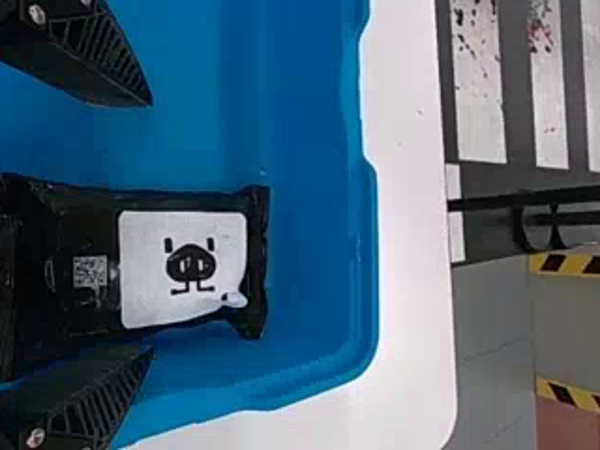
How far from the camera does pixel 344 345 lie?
0.770ft

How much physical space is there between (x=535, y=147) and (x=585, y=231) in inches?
29.97

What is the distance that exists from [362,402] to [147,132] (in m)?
0.270

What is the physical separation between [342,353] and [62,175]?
0.179 meters

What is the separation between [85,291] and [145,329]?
0.035 metres

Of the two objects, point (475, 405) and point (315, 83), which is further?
point (475, 405)

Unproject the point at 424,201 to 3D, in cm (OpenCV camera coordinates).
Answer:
(11.9, -2.2, 38.7)

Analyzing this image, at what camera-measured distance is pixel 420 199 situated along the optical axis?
0.384 m

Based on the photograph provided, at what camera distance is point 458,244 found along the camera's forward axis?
67.10 inches

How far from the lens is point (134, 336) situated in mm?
206

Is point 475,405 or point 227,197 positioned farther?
point 475,405

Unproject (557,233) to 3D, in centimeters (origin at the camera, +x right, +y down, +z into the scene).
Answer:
(140.4, 4.6, 219.5)

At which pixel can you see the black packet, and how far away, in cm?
(186, 270), 21.1 cm

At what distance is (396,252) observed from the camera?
36.2 centimetres

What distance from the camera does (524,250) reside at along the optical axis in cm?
204.5

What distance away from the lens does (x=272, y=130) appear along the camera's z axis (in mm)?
268

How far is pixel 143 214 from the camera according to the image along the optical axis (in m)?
0.202

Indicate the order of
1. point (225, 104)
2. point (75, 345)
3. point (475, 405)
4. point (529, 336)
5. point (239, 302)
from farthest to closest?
1. point (529, 336)
2. point (475, 405)
3. point (225, 104)
4. point (239, 302)
5. point (75, 345)
